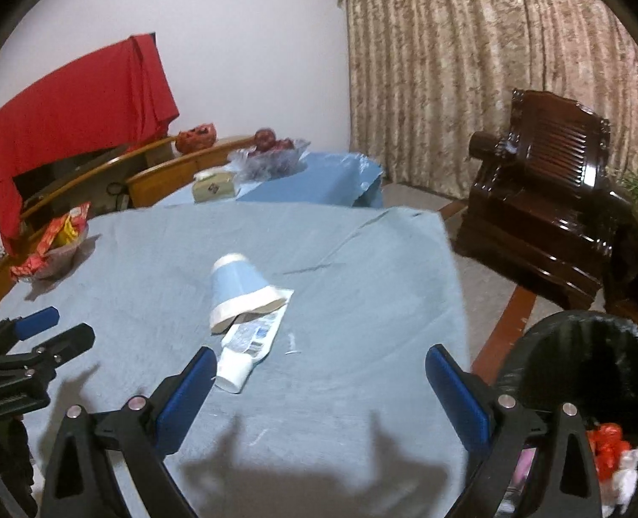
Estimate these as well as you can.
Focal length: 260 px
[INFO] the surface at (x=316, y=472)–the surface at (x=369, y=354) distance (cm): 11.3
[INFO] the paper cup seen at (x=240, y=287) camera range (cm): 25.7
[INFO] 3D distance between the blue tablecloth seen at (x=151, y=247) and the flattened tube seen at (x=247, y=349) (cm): 36.6
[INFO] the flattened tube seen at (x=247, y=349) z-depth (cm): 22.1
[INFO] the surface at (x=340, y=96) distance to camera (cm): 214.1
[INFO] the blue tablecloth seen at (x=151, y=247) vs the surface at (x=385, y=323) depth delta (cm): 20.1
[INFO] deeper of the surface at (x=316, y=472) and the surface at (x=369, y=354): surface at (x=369, y=354)
